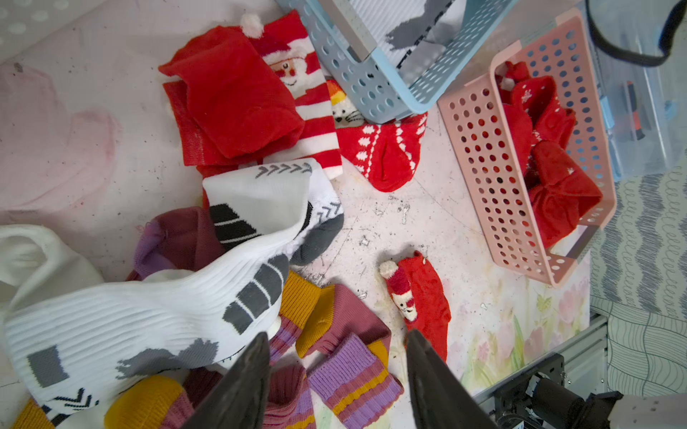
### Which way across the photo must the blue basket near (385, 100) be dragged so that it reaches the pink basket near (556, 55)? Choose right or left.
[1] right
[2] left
[1]

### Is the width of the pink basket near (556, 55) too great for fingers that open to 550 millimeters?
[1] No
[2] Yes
[1]

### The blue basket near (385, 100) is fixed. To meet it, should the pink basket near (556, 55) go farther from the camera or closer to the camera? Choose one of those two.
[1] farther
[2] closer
[2]

